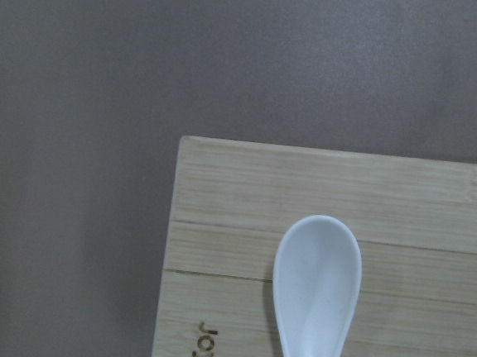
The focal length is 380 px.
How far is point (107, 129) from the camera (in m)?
0.197
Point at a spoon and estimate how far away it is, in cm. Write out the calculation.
Position in the image: (317, 264)
Opposite edges: (274, 305), (355, 305)
Apparent span = 355 − 274 = 81 px
Physical span ≈ 3.4 cm
Depth = focal length × physical span / apparent span = 380 × 3.4 / 81 = 16.0 cm
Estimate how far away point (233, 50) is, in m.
0.200
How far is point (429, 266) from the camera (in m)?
0.174
